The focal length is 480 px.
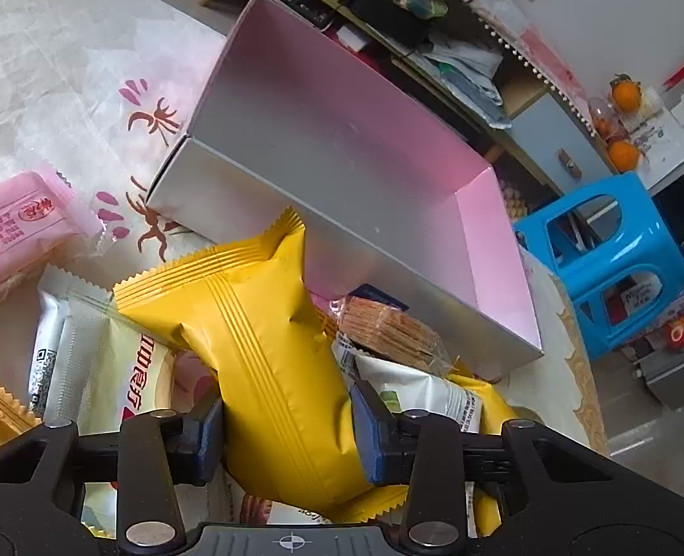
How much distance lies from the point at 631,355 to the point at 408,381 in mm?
2056

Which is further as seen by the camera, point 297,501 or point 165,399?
point 165,399

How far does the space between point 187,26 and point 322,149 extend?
0.451 ft

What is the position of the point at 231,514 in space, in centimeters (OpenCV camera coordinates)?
(-3.6, 8.0, 14.7)

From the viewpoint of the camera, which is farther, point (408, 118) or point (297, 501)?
point (408, 118)

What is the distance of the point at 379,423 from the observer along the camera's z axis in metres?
0.110

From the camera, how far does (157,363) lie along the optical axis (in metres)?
0.160

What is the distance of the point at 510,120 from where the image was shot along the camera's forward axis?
1.158 m

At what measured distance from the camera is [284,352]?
14.0cm

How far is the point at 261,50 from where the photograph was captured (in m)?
0.329

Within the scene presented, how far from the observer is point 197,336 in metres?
0.143

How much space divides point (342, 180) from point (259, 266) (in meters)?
0.183

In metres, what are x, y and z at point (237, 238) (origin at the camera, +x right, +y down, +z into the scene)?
(-0.048, -0.018, 0.219)

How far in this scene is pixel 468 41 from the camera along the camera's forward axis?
1.086m

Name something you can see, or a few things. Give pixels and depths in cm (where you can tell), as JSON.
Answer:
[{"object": "clear cracker pack", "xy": [388, 333]}, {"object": "empty pink-and-silver box", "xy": [340, 152], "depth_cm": 33.8}, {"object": "plain yellow packet", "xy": [275, 366], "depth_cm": 13.8}]

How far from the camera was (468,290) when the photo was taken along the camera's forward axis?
361mm

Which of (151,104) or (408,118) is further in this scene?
(408,118)

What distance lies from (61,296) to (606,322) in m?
1.445
